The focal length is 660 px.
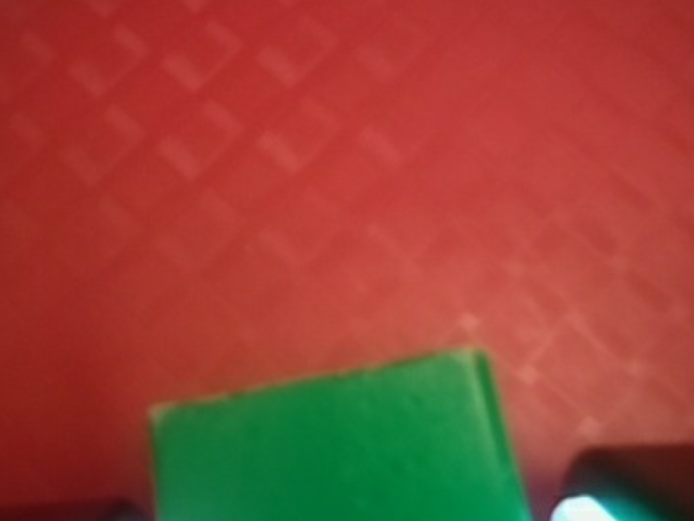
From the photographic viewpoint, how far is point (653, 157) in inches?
3.52

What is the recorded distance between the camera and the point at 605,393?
0.269ft

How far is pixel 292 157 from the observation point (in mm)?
89

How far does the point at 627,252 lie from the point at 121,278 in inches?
2.63

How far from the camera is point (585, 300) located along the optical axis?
8.5 centimetres

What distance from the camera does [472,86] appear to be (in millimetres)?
91

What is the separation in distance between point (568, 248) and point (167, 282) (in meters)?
0.053

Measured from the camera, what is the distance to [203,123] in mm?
90

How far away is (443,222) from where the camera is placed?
8.7 centimetres

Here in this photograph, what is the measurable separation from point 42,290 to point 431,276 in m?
0.050

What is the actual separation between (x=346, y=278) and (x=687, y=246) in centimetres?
4.6

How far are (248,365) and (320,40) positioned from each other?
0.046 meters

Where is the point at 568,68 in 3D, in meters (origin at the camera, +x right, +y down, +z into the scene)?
(0.031, -0.027, 0.092)

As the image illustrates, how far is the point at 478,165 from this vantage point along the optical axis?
89 mm

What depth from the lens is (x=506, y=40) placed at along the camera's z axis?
3.66 inches

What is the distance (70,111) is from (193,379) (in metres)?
0.041

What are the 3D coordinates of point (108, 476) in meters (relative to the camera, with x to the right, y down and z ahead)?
(-0.029, 0.026, 0.079)

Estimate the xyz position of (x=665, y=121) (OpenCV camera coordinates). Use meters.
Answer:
(0.045, -0.020, 0.091)
